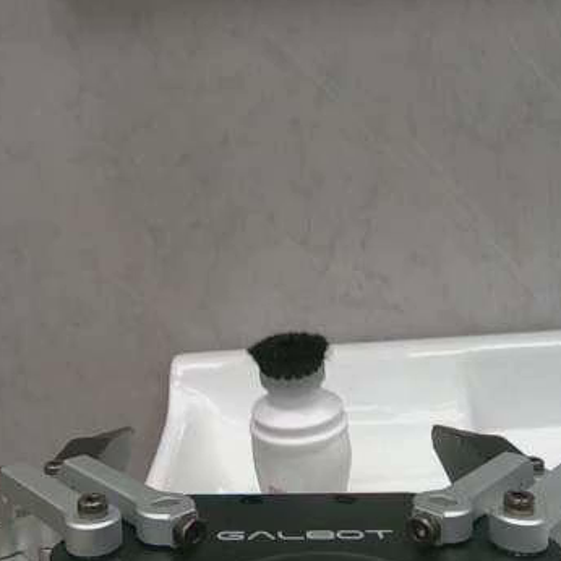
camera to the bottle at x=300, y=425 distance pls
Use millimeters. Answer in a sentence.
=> Along the camera's viewing axis, the bottle at x=300, y=425 is 245 mm out.
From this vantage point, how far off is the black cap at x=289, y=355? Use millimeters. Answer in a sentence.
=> The black cap at x=289, y=355 has a depth from the camera of 249 mm.
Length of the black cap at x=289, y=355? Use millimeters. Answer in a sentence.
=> Physically, the black cap at x=289, y=355 is about 29 mm in length.
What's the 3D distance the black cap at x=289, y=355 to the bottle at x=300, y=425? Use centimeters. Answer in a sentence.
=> The vector from the black cap at x=289, y=355 to the bottle at x=300, y=425 has a length of 2.7 cm.
